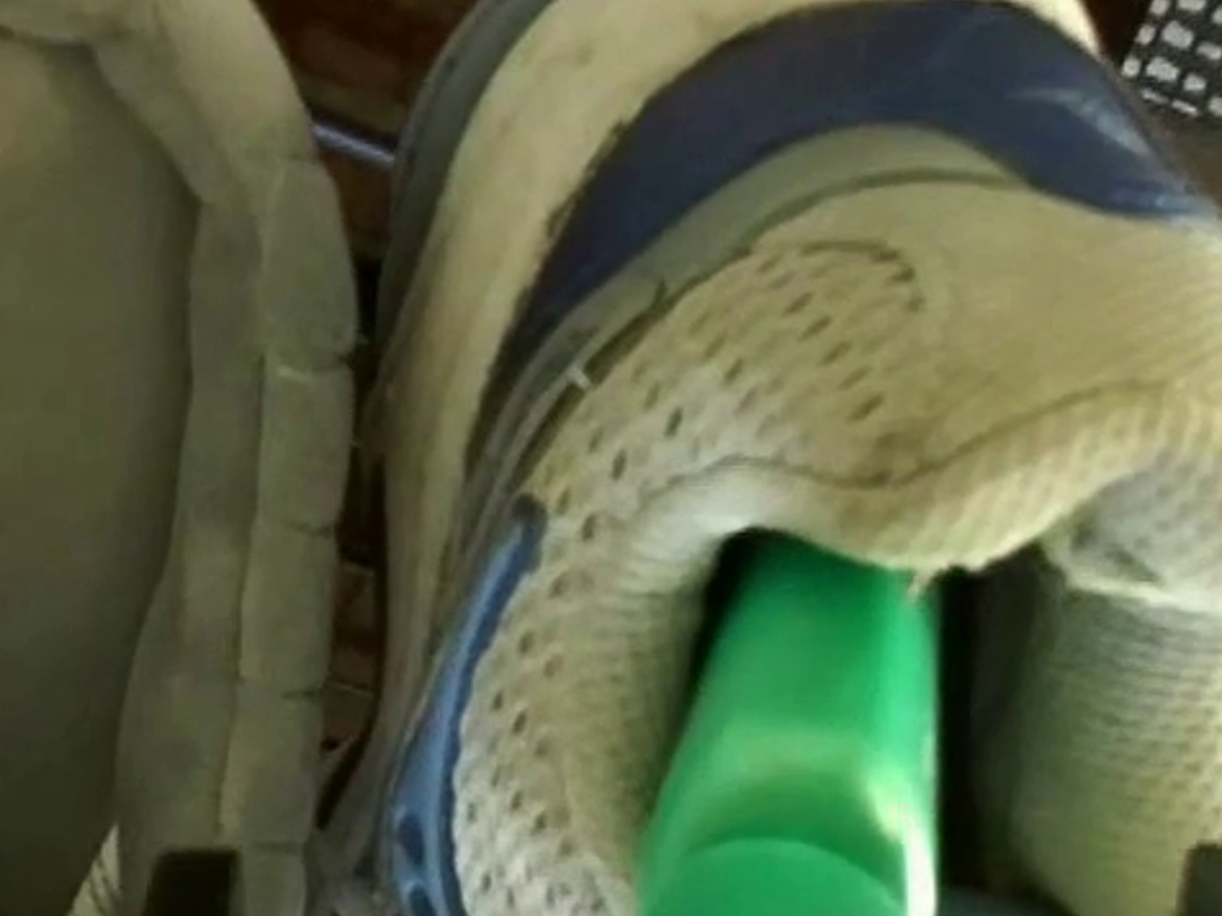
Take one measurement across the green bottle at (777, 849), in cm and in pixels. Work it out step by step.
True span ≈ 2.4 cm
Opposite edges: (652, 821), (935, 886)
Apparent span = sqrt((935 - 652)^2 + (886 - 821)^2) = 290 px
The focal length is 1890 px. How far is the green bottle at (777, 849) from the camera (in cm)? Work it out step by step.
Depth = focal length * true span / apparent span = 1890 * 2.4 / 290 = 15.6 cm
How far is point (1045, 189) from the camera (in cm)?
15.9
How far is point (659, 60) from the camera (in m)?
0.197
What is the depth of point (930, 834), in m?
0.164
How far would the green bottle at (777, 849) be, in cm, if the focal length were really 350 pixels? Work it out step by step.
Depth = focal length * true span / apparent span = 350 * 2.4 / 290 = 2.9 cm
